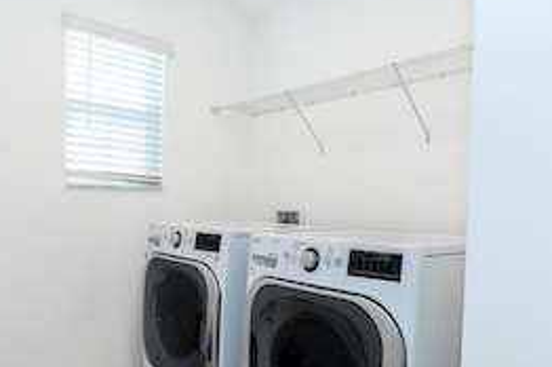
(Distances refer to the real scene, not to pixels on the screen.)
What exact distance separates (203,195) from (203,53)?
35.0 inches

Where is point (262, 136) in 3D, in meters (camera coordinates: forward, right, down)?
(3.06, -0.11, -0.30)

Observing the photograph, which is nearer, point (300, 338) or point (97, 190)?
point (300, 338)

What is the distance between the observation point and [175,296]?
7.05 ft

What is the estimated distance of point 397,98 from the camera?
2389 millimetres

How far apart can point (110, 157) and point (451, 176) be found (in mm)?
1766

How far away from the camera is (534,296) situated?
92 centimetres

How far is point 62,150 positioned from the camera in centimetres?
229

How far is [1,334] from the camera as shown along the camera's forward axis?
206 cm

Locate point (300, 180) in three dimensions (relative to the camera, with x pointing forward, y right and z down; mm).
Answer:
(2811, 127, -2)

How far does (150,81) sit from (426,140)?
5.15 ft

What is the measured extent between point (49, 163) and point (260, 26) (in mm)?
1675

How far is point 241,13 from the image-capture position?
3.12 m

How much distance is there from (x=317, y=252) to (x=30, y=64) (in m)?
1.73

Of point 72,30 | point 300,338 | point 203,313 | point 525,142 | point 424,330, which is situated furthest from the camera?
point 72,30

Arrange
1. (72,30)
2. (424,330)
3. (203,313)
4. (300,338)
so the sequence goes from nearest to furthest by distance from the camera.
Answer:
1. (424,330)
2. (300,338)
3. (203,313)
4. (72,30)

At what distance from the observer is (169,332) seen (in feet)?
7.07

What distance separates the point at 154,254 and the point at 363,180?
1.18 meters

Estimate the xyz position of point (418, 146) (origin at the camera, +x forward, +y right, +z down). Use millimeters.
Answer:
(2309, 682, -166)

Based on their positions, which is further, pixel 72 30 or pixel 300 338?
pixel 72 30

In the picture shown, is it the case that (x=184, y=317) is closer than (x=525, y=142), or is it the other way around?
(x=525, y=142)

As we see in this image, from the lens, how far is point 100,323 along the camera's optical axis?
2.38 metres

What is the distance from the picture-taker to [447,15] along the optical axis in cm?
224
